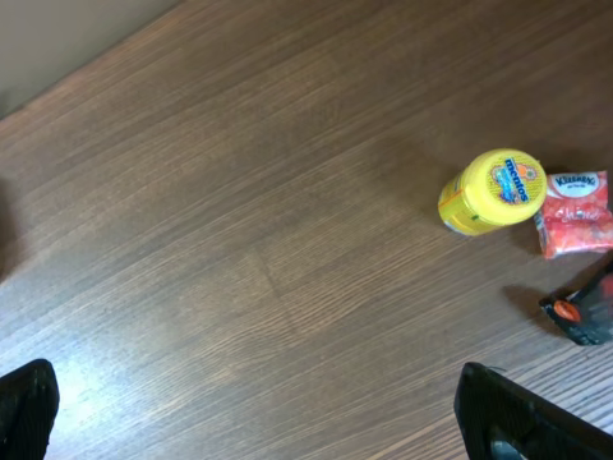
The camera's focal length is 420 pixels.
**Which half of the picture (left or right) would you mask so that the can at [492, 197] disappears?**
right

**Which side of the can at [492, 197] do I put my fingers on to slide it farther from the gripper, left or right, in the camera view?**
left

